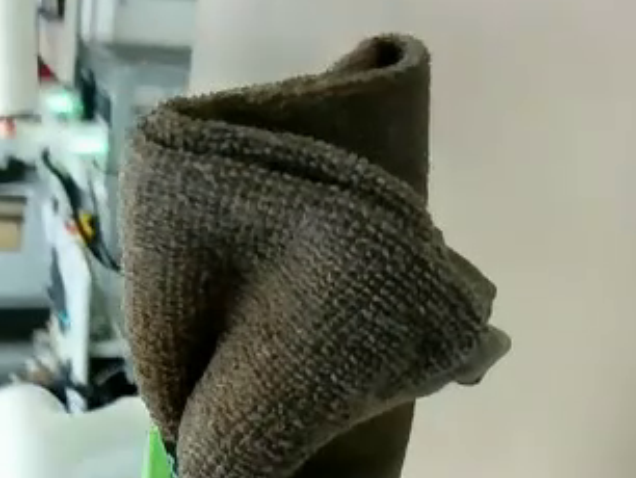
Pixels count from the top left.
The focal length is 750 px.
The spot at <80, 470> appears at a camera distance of 65.8 cm.
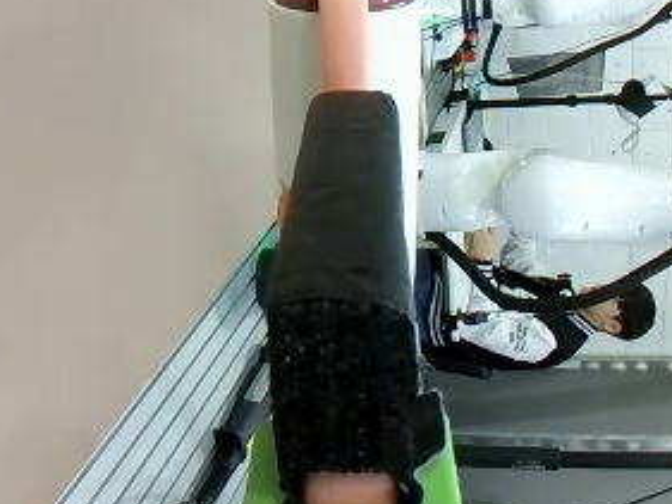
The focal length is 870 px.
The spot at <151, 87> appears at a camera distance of 50.3 cm.
